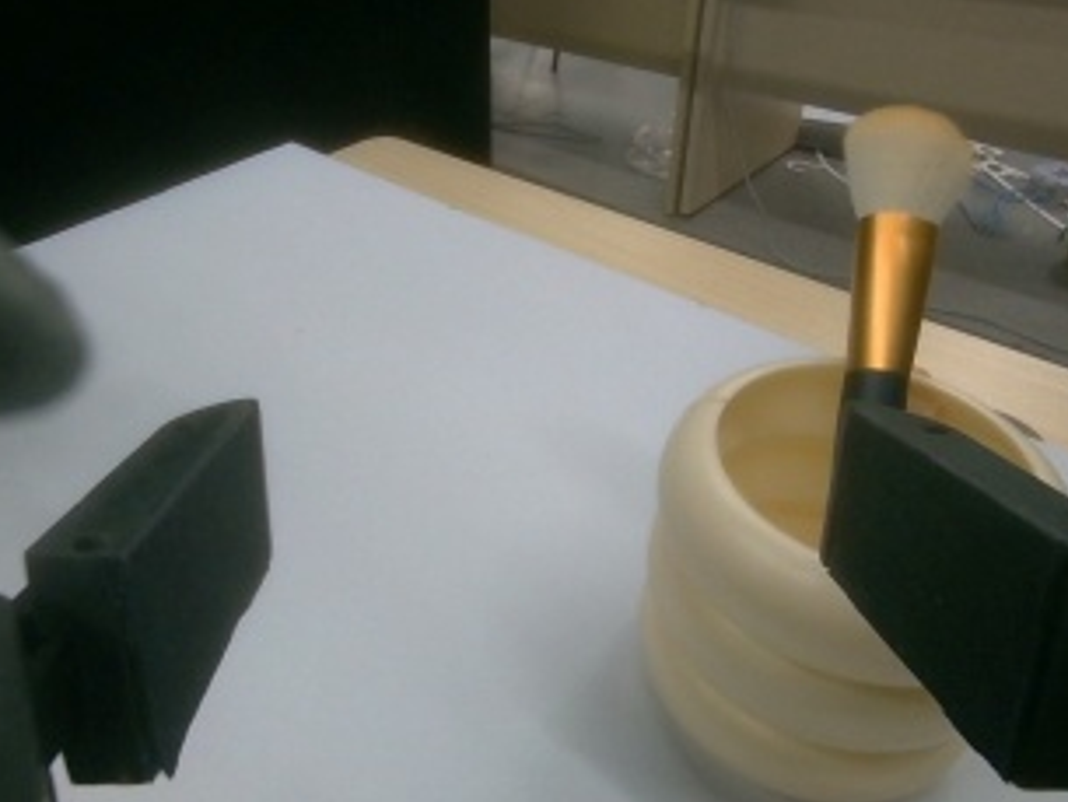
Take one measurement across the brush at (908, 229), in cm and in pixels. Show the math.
True size ~ 7.8 cm
Opposite edges: (908, 106), (908, 383)
Apparent size = 383 - 106 = 277 px
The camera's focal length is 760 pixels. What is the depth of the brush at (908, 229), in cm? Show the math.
Depth = focal length * true size / apparent size = 760 * 7.8 / 277 = 21.4 cm
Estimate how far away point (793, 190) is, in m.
2.067
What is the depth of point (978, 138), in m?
1.486
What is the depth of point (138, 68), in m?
0.956
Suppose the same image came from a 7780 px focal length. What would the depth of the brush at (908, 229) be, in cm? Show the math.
Depth = focal length * true size / apparent size = 7780 * 7.8 / 277 = 219.1 cm
